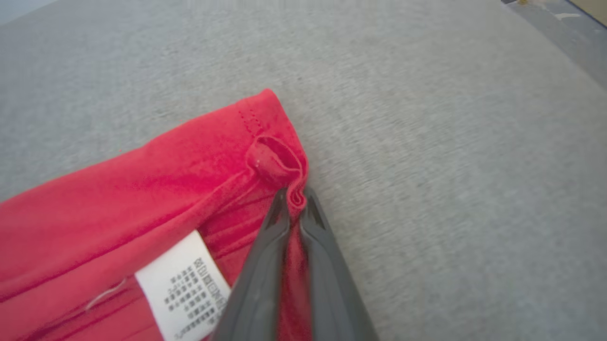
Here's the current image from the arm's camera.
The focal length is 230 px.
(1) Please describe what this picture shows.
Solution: A dark gripper is holding the edge of a red piece of fabric with a white label, which lies on a grey surface.
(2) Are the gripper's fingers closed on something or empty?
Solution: Closed on something
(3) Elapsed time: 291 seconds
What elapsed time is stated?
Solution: 291 seconds
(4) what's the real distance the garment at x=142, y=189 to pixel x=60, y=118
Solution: 0.080 m
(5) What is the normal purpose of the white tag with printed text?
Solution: Giving product or care information
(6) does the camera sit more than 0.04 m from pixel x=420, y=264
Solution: yes
